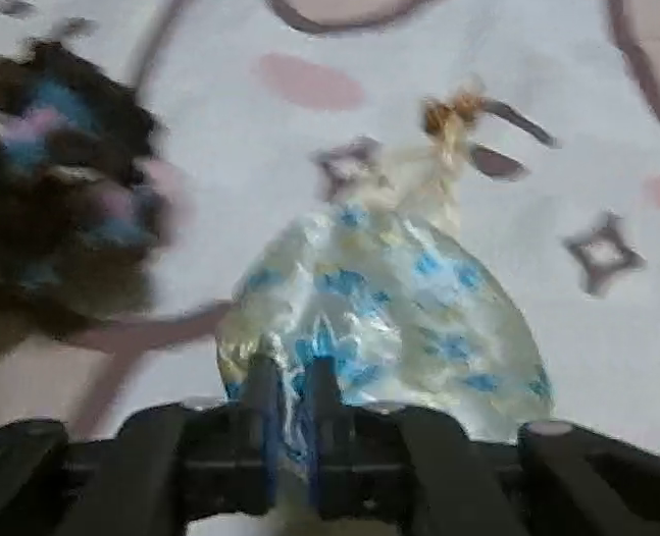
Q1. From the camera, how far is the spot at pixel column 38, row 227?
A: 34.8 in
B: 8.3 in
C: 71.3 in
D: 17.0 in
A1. B

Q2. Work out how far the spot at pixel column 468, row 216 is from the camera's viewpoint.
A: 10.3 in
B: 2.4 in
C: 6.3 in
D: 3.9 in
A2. A

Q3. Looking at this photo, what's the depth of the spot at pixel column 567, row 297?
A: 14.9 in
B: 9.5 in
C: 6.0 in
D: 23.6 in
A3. B

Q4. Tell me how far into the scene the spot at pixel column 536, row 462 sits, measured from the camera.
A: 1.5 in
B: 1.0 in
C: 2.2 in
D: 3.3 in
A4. D

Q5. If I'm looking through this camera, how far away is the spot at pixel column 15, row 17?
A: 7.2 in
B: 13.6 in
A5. B

